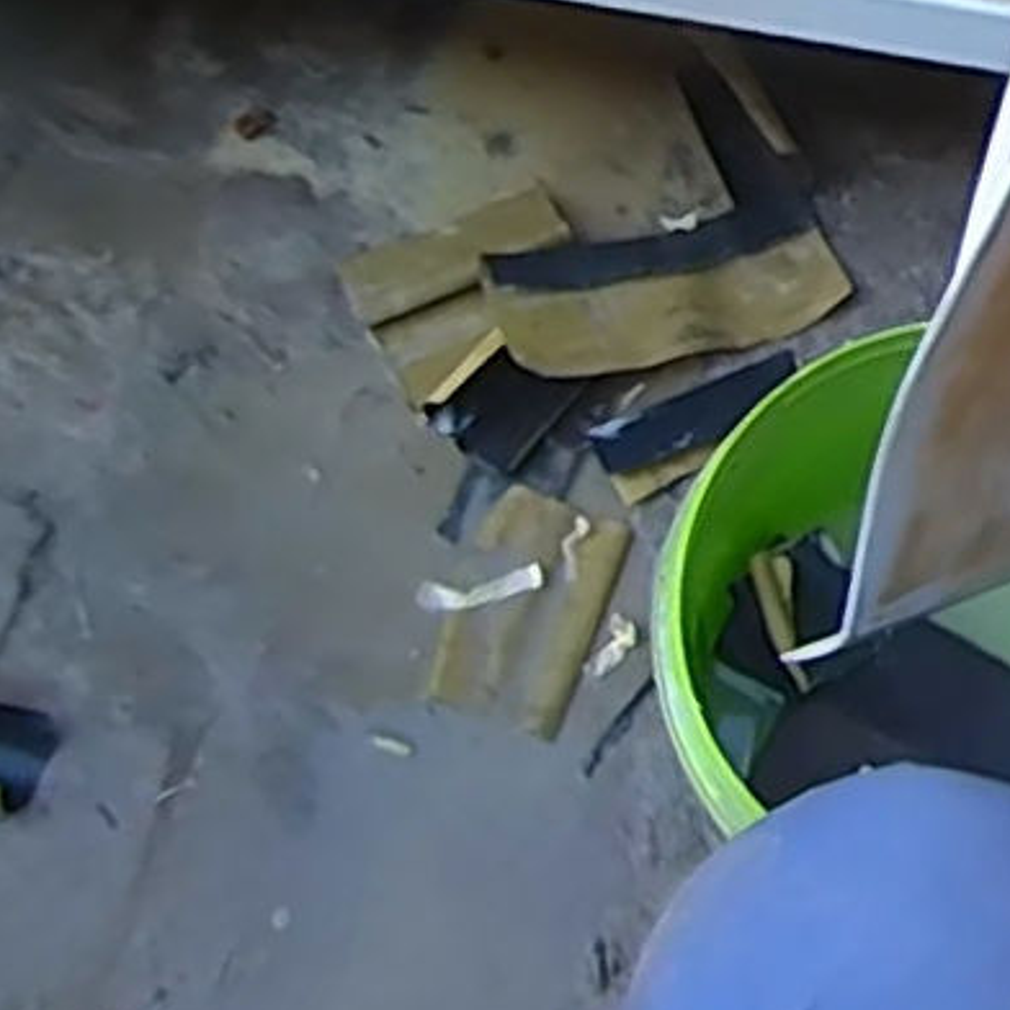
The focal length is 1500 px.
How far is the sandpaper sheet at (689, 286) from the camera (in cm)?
97.6
